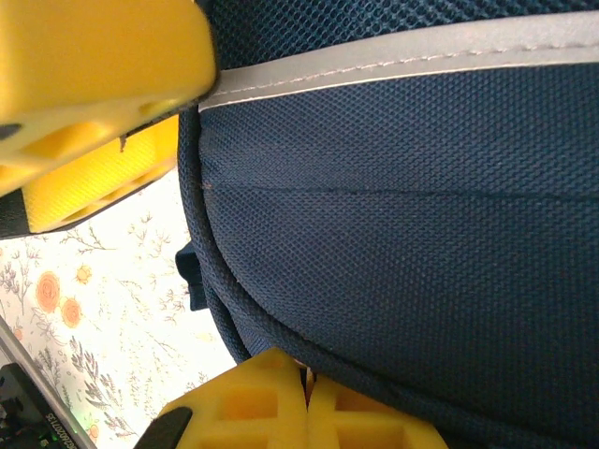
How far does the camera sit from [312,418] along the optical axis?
5.9 centimetres

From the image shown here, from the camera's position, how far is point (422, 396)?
0.209ft

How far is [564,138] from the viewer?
4.9cm

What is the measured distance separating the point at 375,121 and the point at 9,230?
0.337ft

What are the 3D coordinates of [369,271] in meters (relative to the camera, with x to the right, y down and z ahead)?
(0.012, 0.008, 0.064)

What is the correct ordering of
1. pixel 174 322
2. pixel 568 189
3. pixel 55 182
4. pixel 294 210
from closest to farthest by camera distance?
pixel 568 189, pixel 294 210, pixel 55 182, pixel 174 322

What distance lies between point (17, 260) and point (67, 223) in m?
0.353

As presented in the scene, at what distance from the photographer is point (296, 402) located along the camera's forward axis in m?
0.063

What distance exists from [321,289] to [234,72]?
4.5 centimetres

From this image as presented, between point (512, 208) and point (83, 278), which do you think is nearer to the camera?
point (512, 208)

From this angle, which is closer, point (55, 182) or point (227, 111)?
point (227, 111)

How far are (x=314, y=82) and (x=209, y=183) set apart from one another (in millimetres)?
30

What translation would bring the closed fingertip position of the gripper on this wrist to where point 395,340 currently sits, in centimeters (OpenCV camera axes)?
(1.5, -1.6, -3.1)

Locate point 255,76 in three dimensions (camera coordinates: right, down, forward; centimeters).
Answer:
(-0.9, -2.8, 7.0)

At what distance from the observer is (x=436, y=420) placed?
5.7 cm

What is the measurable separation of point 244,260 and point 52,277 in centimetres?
36.4

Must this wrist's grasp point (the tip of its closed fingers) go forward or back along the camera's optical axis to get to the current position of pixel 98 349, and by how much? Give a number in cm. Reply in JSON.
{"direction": "forward", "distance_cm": 22.3}

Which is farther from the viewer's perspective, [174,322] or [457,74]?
[174,322]

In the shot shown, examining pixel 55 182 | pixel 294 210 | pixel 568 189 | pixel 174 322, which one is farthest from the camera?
pixel 174 322

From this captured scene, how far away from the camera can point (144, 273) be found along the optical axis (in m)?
0.298

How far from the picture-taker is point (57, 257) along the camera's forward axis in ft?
1.146

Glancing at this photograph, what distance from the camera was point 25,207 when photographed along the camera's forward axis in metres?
0.100

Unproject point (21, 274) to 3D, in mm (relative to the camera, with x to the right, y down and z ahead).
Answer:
(-291, 52, 374)

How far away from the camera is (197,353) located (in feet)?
0.884

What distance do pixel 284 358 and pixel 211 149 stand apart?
0.048m

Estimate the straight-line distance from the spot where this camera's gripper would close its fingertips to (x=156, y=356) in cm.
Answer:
23.6

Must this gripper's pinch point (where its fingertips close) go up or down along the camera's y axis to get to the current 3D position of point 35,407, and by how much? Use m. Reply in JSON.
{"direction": "down", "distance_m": 0.133}
